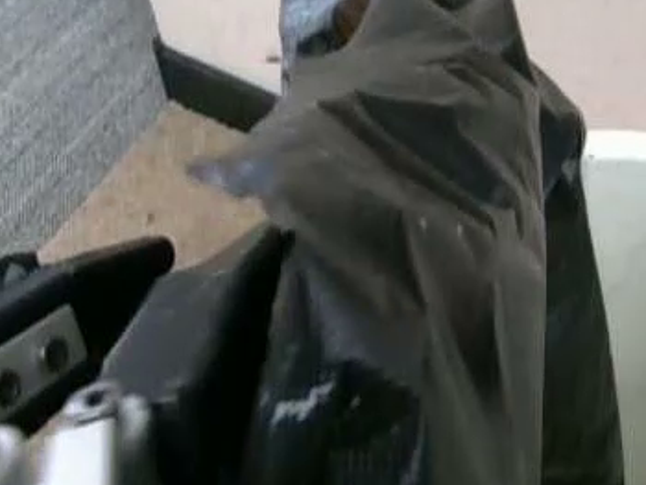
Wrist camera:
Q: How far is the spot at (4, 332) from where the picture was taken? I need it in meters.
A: ~0.124 meters
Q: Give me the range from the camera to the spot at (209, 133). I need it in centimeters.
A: ~67.8 centimeters
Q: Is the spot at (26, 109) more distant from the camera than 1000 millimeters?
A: No
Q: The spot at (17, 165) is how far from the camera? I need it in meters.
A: ~0.697 meters
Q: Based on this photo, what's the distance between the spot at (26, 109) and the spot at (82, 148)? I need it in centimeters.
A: ~9.9 centimeters
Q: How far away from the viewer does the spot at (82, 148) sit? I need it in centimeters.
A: ~70.1 centimeters
